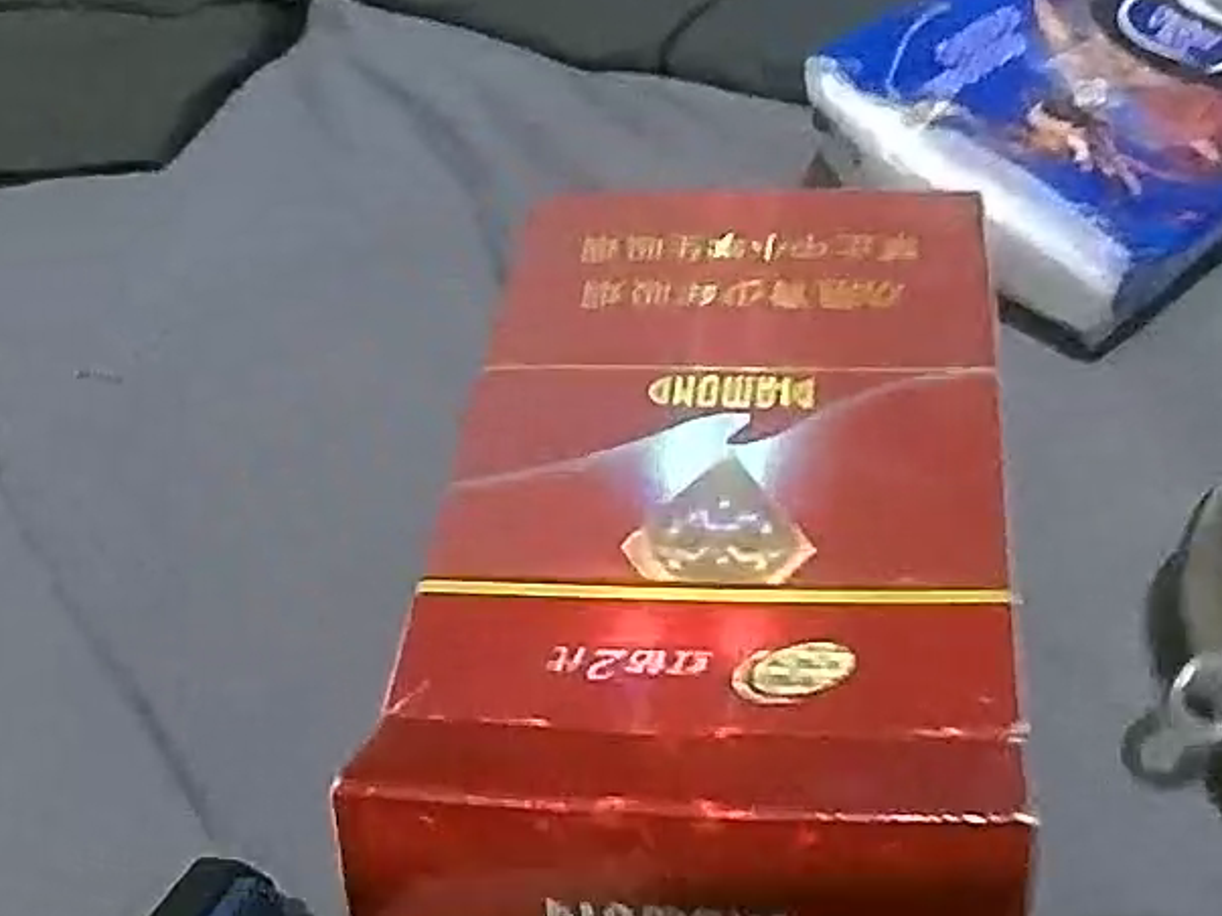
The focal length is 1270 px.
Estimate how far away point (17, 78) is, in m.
0.195
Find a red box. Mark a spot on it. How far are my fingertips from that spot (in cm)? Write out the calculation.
Where the fingertips would meet: pixel (791, 849), depth ≈ 13.1 cm
Red box: pixel (688, 765), depth ≈ 9.5 cm
Forward = object depth − fingertip depth = 9.5 − 13.1 = -3.6 cm
Right of the fingertips ≈ -0.8 cm
Down from the fingertips ≈ -1.6 cm
Total distance = √(forward² + right² + down²) = √((-3.6)² + (-0.8)² + (-1.6)²) = 4.0 cm
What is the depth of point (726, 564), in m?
0.111
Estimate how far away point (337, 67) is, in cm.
20.5
